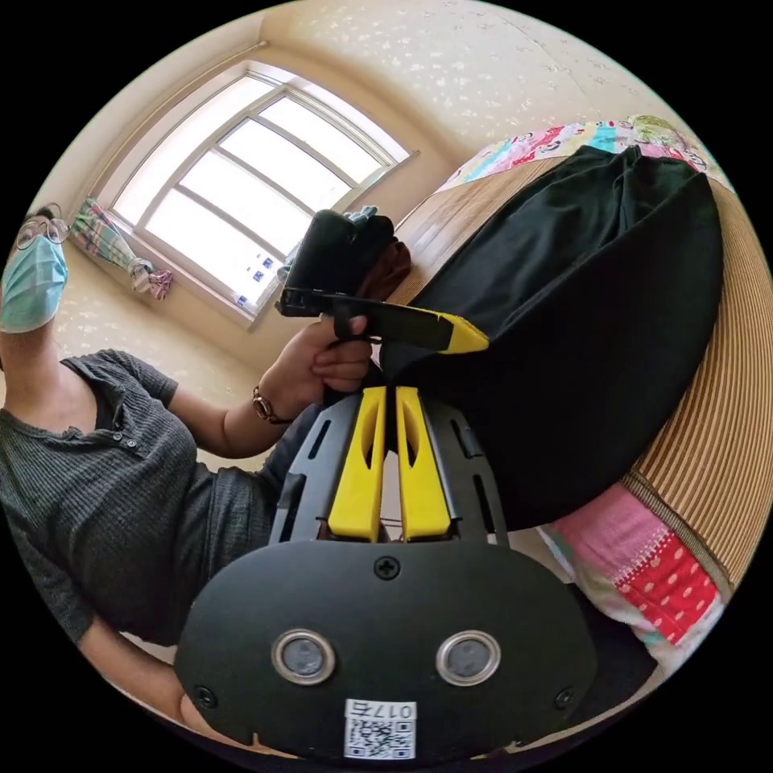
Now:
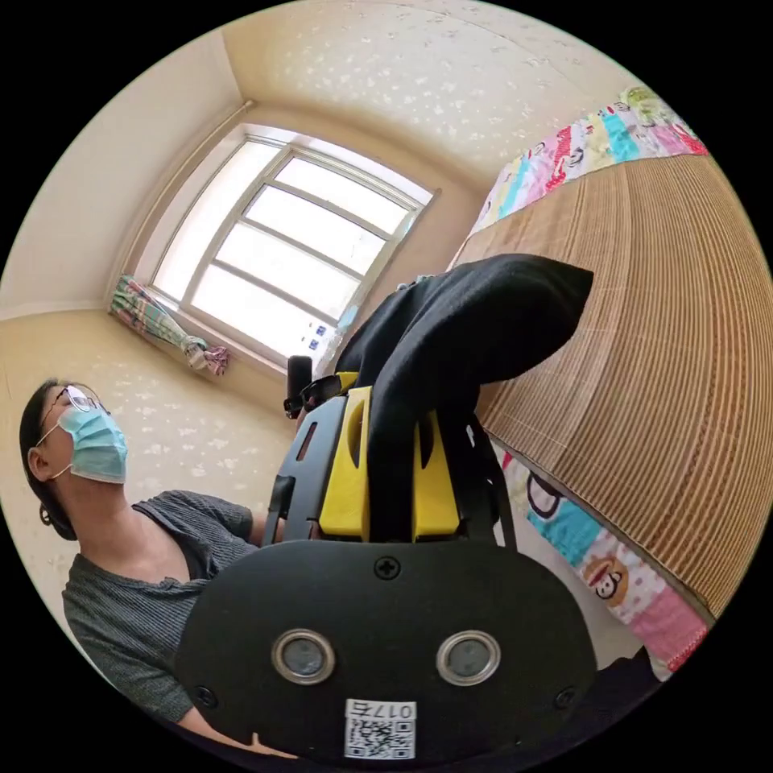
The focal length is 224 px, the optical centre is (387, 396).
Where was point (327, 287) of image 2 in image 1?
[283, 223]
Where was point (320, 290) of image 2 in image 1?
[275, 224]
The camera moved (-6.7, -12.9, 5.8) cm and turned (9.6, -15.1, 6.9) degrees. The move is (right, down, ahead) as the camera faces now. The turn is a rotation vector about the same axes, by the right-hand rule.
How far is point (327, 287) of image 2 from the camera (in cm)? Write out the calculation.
In image 1: (283, 223)
Lens distortion: too large to triangulate
Depth by eye ≈ 158.2 cm
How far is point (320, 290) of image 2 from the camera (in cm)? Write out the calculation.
In image 1: (275, 224)
Lens distortion: too large to triangulate
Depth by eye ≈ 157.7 cm
